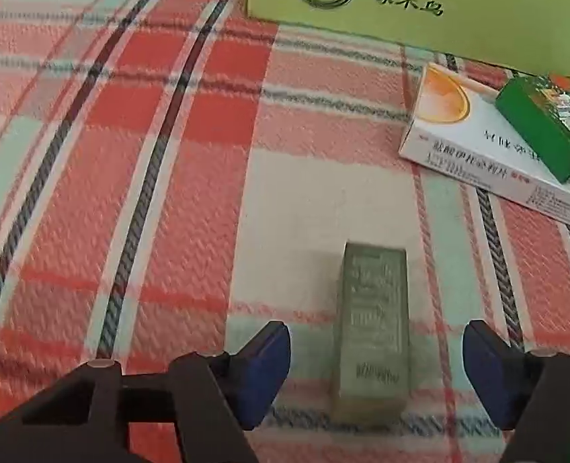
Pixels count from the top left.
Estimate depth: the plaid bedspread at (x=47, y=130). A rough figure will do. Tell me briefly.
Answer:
From the lens, the plaid bedspread at (x=47, y=130) is about 22 cm away.
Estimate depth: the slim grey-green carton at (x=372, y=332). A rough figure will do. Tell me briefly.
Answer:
From the lens, the slim grey-green carton at (x=372, y=332) is about 15 cm away.
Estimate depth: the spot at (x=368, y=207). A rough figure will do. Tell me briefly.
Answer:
From the lens, the spot at (x=368, y=207) is about 22 cm away.
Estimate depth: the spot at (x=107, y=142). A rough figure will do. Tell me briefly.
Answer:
From the lens, the spot at (x=107, y=142) is about 22 cm away.
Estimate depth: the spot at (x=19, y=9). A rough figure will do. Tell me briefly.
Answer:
From the lens, the spot at (x=19, y=9) is about 28 cm away.
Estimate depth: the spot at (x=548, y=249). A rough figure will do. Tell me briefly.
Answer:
From the lens, the spot at (x=548, y=249) is about 21 cm away.
